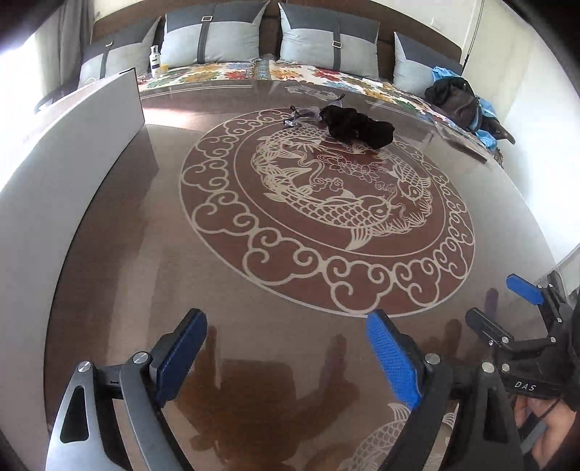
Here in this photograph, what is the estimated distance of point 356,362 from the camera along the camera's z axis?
0.409ft

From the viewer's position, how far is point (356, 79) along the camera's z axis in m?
0.819

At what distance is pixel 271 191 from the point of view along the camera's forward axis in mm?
195

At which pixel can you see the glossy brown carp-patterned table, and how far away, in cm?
[254, 290], 14.4 cm

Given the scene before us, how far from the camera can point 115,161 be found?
202 mm

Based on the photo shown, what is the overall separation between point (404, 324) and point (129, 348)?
0.629 feet

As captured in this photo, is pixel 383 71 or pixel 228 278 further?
pixel 383 71

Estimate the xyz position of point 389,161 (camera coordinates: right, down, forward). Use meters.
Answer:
(0.138, -0.118, 0.254)

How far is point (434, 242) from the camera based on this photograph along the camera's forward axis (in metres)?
0.188

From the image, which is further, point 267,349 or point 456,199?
point 456,199

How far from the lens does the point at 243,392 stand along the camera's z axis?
10.9 cm

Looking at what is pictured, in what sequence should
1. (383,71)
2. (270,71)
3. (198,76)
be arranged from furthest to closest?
(383,71) > (270,71) > (198,76)

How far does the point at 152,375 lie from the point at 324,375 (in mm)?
97

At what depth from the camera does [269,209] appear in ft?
0.600

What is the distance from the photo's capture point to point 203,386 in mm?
107

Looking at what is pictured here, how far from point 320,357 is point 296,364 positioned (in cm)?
1.5

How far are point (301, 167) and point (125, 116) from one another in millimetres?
248

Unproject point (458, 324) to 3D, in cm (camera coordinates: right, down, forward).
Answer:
(15.1, 6.4, 14.3)
